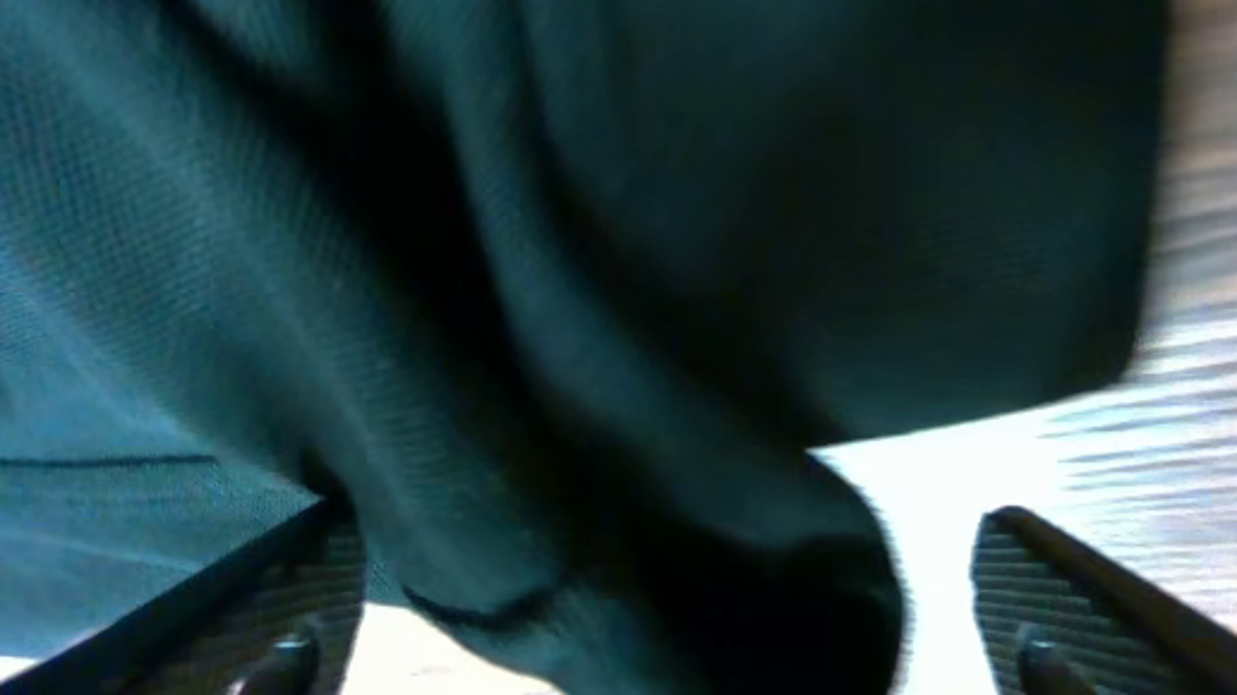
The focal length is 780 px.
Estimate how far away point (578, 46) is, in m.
0.080
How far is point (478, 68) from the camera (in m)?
0.081
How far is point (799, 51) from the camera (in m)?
0.077
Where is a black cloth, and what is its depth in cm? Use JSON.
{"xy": [629, 192], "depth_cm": 8.8}
